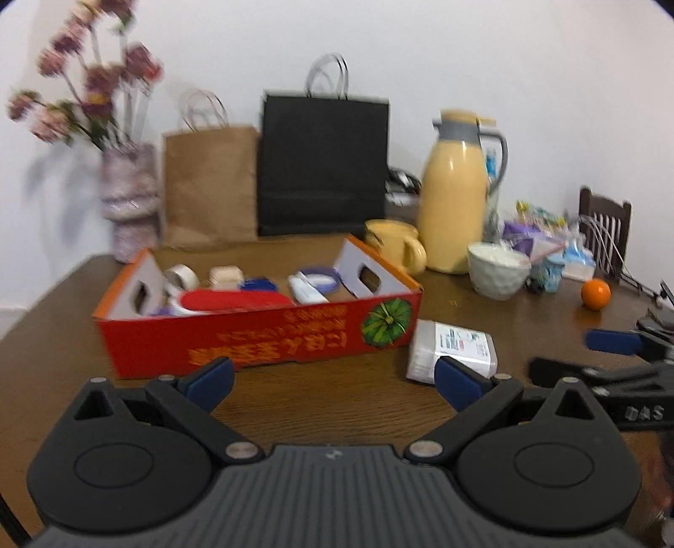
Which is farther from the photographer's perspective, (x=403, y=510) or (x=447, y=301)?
(x=447, y=301)

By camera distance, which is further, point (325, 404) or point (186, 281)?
point (186, 281)

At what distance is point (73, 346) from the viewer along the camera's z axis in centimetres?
28.7

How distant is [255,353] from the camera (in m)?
0.288

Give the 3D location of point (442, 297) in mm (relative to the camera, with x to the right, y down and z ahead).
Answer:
(171, 26, 481)

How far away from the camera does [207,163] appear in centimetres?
57.1

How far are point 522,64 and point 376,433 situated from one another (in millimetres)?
1064

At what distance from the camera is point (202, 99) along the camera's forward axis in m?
0.561

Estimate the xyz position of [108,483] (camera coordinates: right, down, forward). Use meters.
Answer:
(-0.043, 0.039, 0.039)

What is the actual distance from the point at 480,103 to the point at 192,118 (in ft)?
2.427

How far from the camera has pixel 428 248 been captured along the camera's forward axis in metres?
0.588

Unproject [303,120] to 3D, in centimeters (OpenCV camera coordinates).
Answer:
(-5.9, -30.6, 54.3)

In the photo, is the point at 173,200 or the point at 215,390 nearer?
the point at 215,390

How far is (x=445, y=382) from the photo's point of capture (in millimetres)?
124

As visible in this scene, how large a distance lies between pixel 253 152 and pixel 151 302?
372 mm

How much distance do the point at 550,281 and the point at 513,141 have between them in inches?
19.57

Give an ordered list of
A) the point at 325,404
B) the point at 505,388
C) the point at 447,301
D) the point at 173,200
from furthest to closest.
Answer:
the point at 173,200, the point at 447,301, the point at 325,404, the point at 505,388

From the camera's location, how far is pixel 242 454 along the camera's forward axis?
5.7 cm

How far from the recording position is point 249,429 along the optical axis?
227 millimetres

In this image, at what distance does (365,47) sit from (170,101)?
0.462m

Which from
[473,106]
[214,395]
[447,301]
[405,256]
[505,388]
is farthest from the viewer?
[473,106]

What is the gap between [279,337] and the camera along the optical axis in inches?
11.35

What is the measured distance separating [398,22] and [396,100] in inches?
8.75
